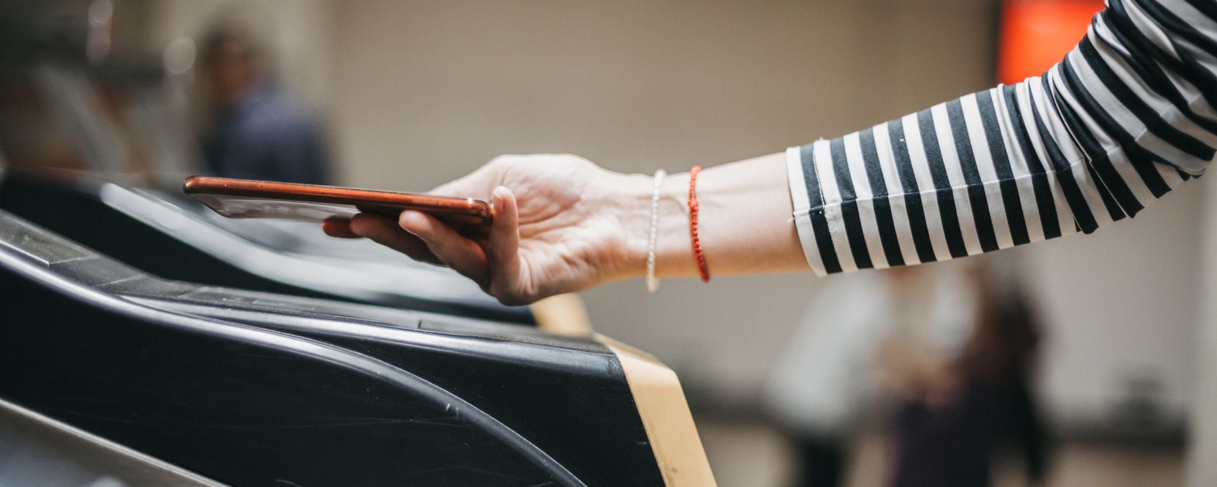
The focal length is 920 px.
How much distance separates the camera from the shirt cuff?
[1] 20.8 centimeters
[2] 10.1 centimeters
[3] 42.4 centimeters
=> 3
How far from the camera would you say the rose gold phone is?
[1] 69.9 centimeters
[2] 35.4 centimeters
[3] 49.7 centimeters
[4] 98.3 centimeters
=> 2
